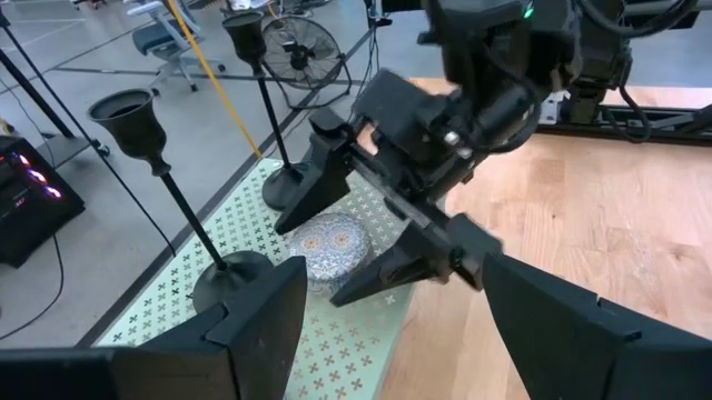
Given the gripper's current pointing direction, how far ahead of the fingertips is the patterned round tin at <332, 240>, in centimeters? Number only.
14.6
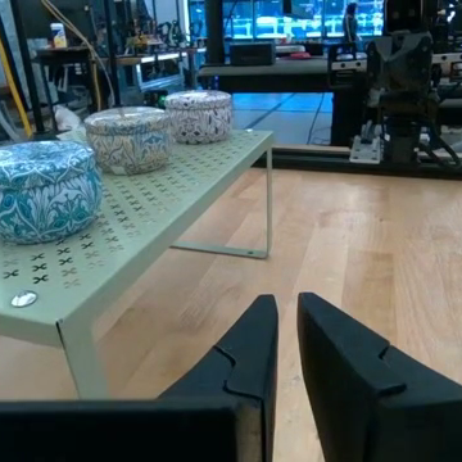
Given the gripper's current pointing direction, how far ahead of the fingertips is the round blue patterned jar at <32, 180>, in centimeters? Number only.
8.3
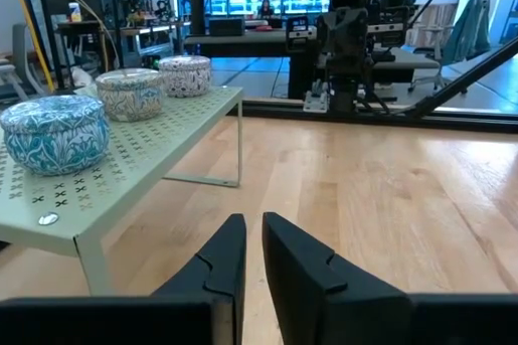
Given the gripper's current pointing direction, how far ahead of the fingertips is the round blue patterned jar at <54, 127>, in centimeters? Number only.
8.3
